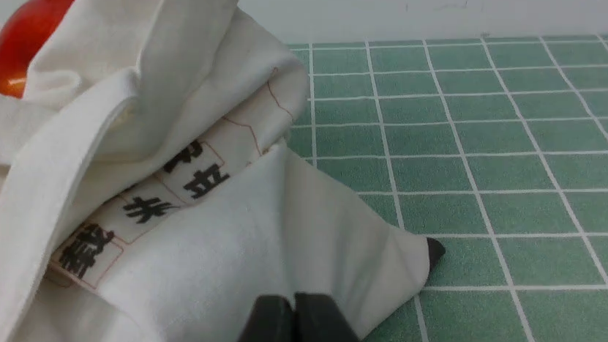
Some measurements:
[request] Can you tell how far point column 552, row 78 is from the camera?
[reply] 53.8 centimetres.
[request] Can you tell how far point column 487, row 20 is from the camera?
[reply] 58.1 centimetres.
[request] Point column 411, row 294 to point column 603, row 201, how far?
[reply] 15.3 centimetres.
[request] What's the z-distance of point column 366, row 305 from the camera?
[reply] 32.1 centimetres.
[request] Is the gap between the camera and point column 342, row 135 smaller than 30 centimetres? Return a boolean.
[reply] False
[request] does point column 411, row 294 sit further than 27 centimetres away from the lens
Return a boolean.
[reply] True
